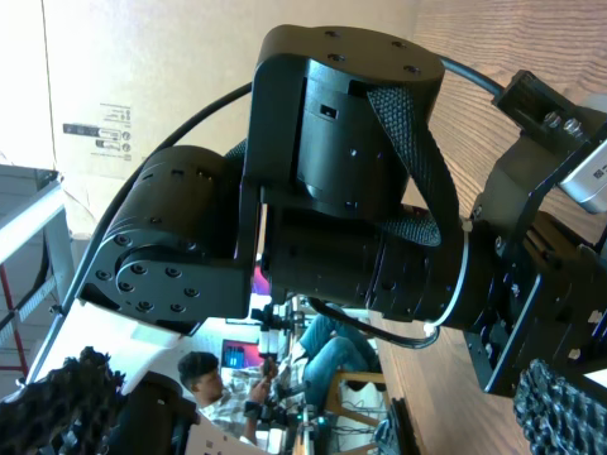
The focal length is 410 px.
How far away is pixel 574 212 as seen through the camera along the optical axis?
294 millimetres

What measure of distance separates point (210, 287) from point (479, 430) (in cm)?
36.5

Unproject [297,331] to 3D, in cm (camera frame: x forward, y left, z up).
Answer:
(273.3, 3.3, -69.2)

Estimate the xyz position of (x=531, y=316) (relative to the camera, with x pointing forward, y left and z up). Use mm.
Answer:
(156, -90, -35)

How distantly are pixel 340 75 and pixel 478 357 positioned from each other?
14.1cm

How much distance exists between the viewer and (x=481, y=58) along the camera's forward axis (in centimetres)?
46.6

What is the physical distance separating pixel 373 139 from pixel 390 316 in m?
0.09

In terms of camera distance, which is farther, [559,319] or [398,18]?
[398,18]

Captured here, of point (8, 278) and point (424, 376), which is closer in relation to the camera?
point (424, 376)

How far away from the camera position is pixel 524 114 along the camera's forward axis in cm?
17.5

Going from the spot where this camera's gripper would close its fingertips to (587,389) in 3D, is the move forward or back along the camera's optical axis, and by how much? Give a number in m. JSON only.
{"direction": "back", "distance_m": 0.022}

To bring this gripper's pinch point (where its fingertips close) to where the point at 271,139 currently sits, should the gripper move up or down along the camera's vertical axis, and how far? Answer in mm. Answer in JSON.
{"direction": "up", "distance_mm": 66}

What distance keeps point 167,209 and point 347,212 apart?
7.4cm

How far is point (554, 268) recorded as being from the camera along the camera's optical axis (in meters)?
0.15

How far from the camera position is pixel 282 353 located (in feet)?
9.07

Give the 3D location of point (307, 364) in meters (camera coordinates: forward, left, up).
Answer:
(2.230, -0.027, -0.745)

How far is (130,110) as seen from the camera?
32.88 inches

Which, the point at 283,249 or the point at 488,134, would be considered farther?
the point at 488,134

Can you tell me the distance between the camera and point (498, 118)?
0.42 metres

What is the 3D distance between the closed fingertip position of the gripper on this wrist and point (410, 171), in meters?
0.08

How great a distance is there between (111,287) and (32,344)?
4414 millimetres

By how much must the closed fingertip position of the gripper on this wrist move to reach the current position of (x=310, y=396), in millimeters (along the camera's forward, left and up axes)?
(2027, -33, -838)

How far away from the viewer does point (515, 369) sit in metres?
0.17

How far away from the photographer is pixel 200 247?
0.17 metres

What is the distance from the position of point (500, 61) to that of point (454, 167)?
141mm

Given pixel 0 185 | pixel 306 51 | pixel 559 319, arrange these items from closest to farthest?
1. pixel 306 51
2. pixel 559 319
3. pixel 0 185

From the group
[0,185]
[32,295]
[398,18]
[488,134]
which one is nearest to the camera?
[488,134]
